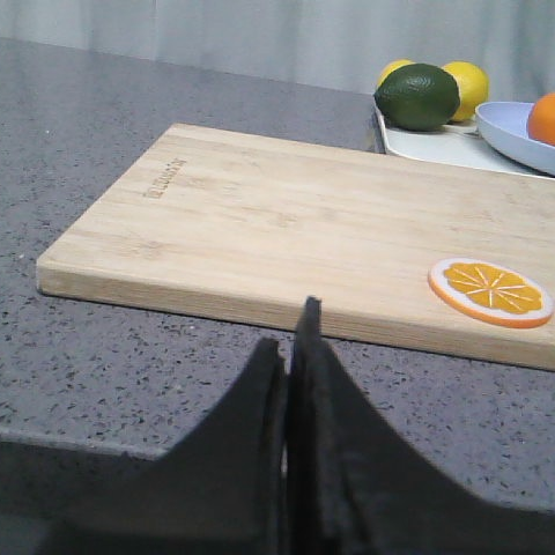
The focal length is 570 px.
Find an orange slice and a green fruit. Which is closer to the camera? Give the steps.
Orange slice: pixel (488, 291), depth ≈ 27.1 cm
Green fruit: pixel (416, 97), depth ≈ 56.5 cm
Comparison: 27.1 < 56.5
Closer: orange slice
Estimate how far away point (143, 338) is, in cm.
23.8
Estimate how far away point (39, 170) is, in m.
0.380
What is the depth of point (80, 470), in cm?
18.7
